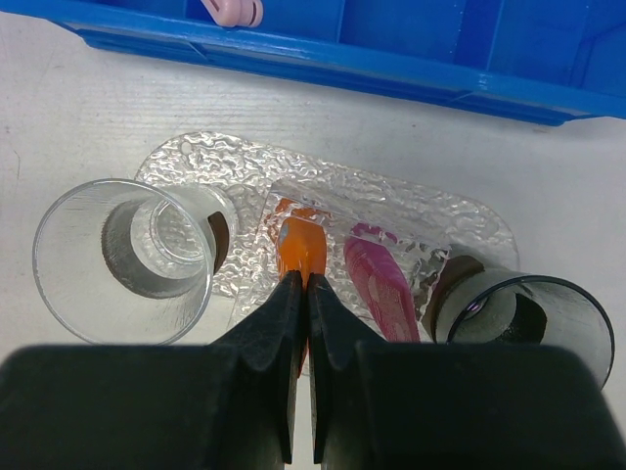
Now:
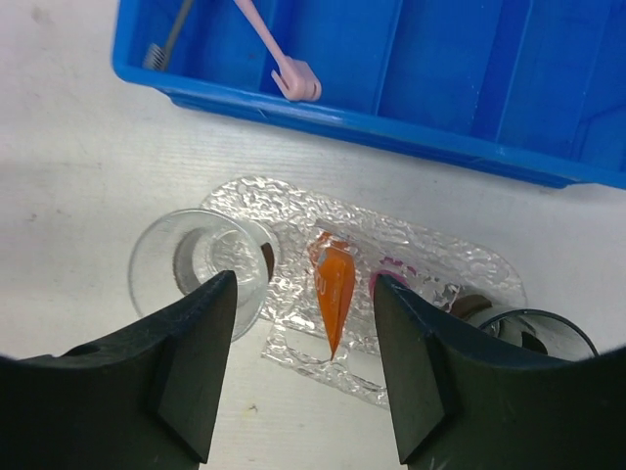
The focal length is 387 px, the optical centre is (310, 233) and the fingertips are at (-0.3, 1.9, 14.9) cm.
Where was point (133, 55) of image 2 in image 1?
out of view
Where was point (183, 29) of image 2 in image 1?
out of view
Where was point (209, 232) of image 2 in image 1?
[147, 203]
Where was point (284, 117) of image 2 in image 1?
[227, 54]
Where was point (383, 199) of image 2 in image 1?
[354, 150]
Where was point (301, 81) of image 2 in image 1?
[234, 0]
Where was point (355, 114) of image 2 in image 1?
[311, 41]
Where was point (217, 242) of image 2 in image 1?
[162, 213]
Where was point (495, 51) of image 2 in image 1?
out of view
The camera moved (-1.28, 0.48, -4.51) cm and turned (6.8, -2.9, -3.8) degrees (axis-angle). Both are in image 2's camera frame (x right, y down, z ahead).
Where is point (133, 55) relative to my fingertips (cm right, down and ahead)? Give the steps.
Match in image 1: out of view, so can't triangulate
Depth by eye ≈ 24.7 cm
Right of the camera ≈ -11.5 cm
Down from the camera ≈ -11.5 cm
From the fingertips = (right, down, depth) - fingertips = (-11.5, -11.5, 24.7) - (-0.3, 1.9, 14.9) = (-11.2, -13.4, 9.8) cm
Would the fingertips close on that exact spot? no
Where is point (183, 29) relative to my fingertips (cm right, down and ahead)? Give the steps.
Match in image 1: out of view, so can't triangulate
Depth by eye ≈ 29.9 cm
Right of the camera ≈ -10.0 cm
Down from the camera ≈ -15.9 cm
From the fingertips = (right, down, depth) - fingertips = (-10.0, -15.9, 29.9) - (-0.3, 1.9, 14.9) = (-9.7, -17.8, 15.0) cm
Would the fingertips close on that exact spot? no
